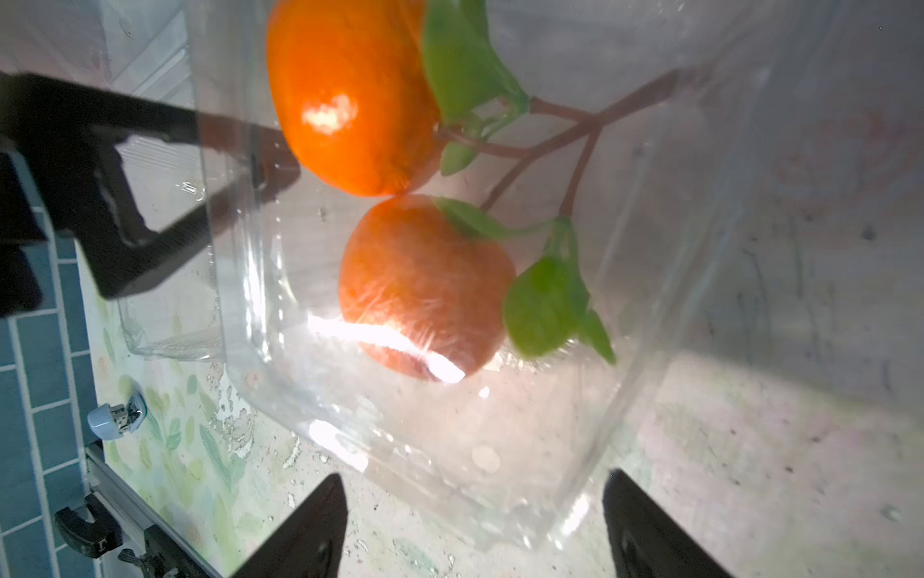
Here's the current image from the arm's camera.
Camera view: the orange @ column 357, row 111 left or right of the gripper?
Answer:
left
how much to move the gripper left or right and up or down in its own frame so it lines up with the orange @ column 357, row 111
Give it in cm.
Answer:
The sideways and vertical offset from the gripper's axis to the orange @ column 357, row 111 is 3.1 centimetres to the left and 9.1 centimetres up.
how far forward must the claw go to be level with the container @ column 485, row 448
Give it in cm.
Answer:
6.1 centimetres.
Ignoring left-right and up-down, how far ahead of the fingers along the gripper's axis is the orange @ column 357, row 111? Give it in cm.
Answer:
I'd say 4.1 centimetres.
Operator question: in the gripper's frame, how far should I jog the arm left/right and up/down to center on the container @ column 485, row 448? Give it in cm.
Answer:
The gripper should go 1.0 centimetres to the right and 5.8 centimetres down.
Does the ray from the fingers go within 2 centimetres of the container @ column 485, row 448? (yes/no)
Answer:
No
